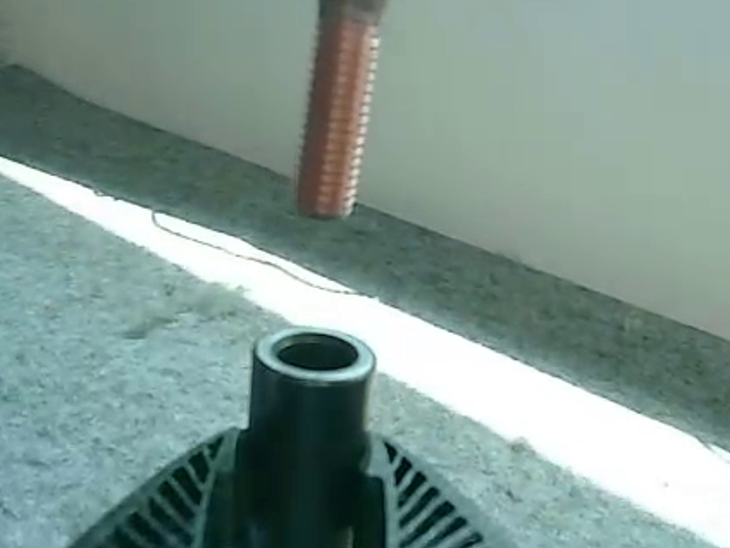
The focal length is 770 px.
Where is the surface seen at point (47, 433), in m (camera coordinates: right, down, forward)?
(-0.129, 0.065, 0.310)

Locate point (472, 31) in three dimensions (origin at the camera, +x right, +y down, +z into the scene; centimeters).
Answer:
(6.5, -14.5, 47.7)

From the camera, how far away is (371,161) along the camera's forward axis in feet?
1.79

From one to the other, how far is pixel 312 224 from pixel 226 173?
0.321 feet

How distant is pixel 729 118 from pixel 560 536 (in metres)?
0.25

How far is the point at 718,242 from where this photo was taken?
44.2 centimetres

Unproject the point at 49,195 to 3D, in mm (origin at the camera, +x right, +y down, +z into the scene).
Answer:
(-206, -51, 504)

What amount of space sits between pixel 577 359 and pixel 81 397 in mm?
250

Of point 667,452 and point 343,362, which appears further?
point 667,452

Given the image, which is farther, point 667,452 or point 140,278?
point 140,278

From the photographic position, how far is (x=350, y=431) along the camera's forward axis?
0.12 m

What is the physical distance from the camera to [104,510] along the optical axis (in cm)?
27.9

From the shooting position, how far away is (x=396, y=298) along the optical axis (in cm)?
44.6

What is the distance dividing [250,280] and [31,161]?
0.22 m

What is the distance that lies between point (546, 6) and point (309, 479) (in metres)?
0.40

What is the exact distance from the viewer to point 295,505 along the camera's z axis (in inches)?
4.62

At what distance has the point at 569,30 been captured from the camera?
447 millimetres

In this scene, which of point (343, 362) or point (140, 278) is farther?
point (140, 278)

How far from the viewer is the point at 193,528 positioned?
10.1 centimetres

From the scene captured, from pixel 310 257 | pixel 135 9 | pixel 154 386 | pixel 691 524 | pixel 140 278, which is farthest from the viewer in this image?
pixel 135 9

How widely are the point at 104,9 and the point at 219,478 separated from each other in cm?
60.7

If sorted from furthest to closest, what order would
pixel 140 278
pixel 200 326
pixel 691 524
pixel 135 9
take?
pixel 135 9, pixel 140 278, pixel 200 326, pixel 691 524

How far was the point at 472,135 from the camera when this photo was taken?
499 millimetres
